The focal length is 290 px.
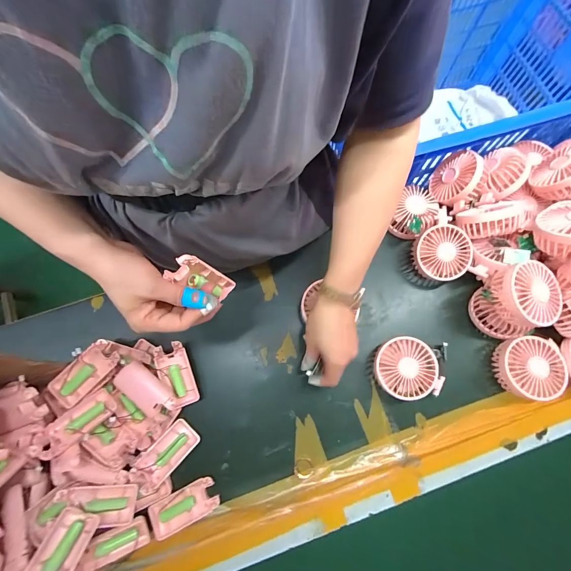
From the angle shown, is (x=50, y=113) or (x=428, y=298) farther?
(x=428, y=298)

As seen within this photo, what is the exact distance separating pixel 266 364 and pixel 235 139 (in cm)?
35.5

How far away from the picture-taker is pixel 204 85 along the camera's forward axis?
6.49 inches

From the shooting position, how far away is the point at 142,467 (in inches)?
15.95

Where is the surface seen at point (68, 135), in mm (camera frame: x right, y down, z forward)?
(-134, -93, 180)

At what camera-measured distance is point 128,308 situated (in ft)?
0.92

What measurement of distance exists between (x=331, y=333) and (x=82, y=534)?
15.04 inches

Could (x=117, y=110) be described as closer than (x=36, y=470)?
Yes

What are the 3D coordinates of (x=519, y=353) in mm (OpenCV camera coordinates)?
(345, 101, 429)

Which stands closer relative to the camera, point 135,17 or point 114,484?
point 135,17

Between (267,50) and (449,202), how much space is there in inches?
17.62

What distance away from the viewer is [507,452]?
0.41 m

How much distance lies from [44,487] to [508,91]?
138.6cm

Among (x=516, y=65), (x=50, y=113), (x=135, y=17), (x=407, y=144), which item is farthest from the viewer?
(x=516, y=65)

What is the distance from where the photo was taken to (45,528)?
358 mm

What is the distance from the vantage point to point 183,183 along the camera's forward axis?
22.0 cm

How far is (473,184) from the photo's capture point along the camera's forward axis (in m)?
0.46

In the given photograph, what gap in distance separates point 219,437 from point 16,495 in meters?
0.25

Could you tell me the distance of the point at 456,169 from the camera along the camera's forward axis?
481mm

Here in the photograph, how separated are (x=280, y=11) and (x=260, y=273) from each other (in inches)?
14.92

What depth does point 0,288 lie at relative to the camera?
1.22 metres

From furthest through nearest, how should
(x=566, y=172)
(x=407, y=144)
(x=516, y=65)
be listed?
(x=516, y=65) → (x=566, y=172) → (x=407, y=144)

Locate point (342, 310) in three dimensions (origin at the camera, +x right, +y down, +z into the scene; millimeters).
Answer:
(71, 31, 365)
